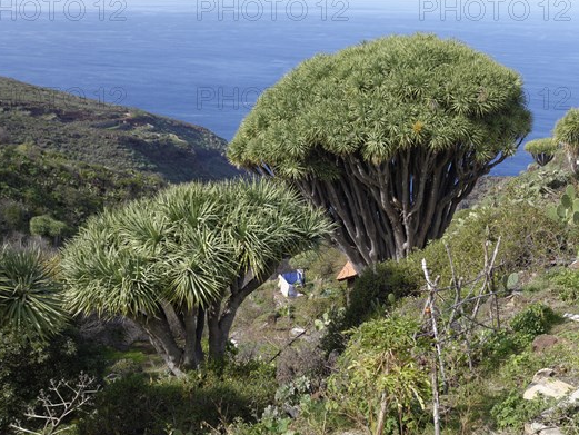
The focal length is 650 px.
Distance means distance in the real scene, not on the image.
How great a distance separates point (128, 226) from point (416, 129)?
17.5 ft

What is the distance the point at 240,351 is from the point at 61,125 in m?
45.9

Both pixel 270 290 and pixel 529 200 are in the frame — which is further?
pixel 270 290

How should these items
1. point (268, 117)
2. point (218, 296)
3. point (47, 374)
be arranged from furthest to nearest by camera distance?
1. point (268, 117)
2. point (47, 374)
3. point (218, 296)

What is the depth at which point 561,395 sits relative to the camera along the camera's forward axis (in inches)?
187

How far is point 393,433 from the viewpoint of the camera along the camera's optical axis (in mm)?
4867

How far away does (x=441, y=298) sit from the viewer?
20.1ft

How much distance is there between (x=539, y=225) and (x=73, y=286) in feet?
21.8

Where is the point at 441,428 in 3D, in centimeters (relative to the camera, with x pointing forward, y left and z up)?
(488, -116, -160)

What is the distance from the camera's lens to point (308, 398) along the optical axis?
596 cm

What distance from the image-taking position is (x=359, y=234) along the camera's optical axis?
1308cm

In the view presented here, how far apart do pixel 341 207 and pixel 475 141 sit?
293 centimetres

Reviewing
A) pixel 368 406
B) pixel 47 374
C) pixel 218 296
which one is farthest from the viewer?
pixel 47 374

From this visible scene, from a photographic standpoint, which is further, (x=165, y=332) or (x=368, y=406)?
(x=165, y=332)

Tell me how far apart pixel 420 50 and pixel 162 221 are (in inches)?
256

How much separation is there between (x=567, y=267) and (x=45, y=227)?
18.8 m

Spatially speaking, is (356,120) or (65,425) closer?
(65,425)

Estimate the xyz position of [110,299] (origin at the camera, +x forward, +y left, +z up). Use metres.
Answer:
(7.82, 2.15, -0.99)

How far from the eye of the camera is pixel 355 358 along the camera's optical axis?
16.0ft

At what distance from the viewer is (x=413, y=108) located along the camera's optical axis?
1145 centimetres

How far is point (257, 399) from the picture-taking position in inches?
297

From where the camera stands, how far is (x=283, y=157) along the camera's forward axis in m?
12.2

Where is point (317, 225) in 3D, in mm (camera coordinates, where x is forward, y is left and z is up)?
(9188, -396, -111)
